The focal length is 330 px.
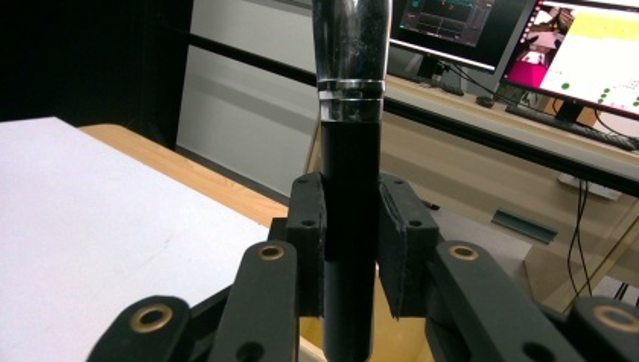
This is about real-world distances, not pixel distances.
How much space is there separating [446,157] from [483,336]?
1.341 m

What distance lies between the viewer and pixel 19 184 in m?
0.360

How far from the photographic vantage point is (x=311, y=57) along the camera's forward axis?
1368 millimetres

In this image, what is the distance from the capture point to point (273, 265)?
0.213ft

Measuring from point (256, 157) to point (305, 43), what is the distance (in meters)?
0.605

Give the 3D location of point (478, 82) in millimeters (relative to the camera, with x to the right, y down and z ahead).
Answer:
(784, -484, 1621)

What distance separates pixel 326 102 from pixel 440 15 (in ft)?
5.619

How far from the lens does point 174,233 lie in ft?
1.159

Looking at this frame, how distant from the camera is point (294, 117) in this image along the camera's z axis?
1.515 m

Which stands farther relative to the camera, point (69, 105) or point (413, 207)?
point (69, 105)

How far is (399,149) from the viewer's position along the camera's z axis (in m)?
1.374

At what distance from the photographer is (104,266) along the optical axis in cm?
28.9

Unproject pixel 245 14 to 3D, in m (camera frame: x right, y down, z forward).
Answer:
(-0.321, -0.725, 1.433)

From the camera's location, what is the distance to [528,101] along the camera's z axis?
1595 mm

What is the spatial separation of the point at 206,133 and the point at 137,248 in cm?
154.3

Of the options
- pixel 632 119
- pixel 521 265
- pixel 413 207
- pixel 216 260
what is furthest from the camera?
pixel 521 265

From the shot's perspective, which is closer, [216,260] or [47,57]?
[216,260]

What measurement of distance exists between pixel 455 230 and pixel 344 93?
80.65 inches

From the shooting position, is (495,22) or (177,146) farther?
(177,146)

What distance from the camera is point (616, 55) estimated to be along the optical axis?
1230 mm

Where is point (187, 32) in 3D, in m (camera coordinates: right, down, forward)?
(-0.512, -0.578, 1.281)

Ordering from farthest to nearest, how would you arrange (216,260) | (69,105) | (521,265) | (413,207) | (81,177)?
(521,265), (69,105), (81,177), (216,260), (413,207)

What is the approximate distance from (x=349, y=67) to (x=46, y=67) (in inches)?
53.23
